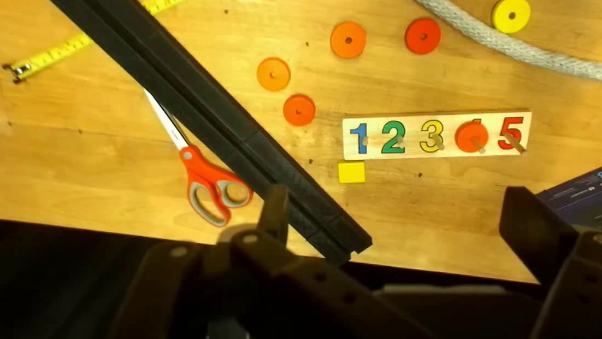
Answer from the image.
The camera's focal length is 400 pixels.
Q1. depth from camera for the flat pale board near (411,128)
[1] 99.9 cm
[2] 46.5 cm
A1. 2

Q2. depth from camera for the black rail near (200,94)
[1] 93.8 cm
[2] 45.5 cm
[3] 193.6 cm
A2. 2

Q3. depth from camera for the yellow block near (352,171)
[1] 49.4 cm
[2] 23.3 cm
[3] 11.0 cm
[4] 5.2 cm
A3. 1

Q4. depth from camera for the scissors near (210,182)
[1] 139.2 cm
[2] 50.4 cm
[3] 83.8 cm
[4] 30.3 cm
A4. 2

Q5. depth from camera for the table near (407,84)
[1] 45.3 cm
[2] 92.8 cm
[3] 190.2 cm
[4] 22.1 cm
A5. 1

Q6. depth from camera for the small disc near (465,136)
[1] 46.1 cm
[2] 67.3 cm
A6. 1

